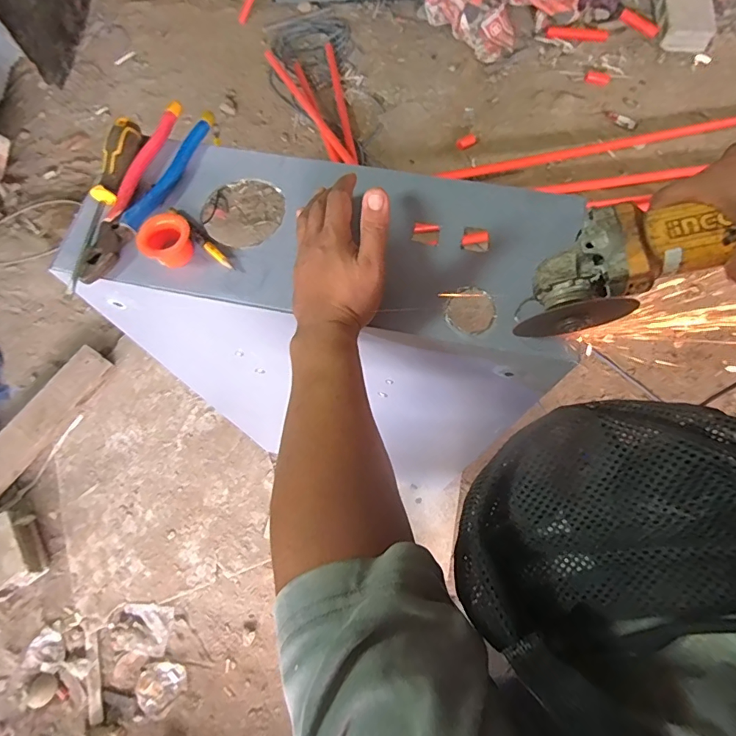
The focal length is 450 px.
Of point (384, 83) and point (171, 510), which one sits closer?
point (171, 510)

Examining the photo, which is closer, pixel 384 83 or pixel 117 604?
pixel 117 604

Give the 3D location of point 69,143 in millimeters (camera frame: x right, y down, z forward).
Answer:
(-1353, -1017, 2049)

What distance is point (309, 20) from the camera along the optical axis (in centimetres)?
223.6

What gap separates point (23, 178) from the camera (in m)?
1.95

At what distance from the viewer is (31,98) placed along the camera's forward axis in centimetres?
215.6

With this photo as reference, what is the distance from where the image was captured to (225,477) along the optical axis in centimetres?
139.6

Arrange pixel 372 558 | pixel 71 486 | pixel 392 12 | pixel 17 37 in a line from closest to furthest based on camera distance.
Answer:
pixel 372 558 → pixel 71 486 → pixel 17 37 → pixel 392 12

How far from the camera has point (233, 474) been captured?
1404 millimetres

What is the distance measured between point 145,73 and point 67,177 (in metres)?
0.63

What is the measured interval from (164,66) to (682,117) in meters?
2.31

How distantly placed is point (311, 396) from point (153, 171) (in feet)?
1.24

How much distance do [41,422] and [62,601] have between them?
0.53 meters

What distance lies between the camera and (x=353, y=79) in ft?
6.87

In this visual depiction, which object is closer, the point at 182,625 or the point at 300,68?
the point at 182,625

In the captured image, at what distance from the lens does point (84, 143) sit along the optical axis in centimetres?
204.2

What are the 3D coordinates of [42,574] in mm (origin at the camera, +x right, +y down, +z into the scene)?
(-935, 595, 1300)

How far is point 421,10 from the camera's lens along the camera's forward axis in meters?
2.16

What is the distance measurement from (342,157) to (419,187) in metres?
1.46

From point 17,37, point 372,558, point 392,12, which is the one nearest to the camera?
point 372,558

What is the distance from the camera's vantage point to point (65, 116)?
2.11 m

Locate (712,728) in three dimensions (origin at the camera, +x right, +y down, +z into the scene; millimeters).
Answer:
(134, 141, 177)

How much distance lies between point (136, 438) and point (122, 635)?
1.808 ft
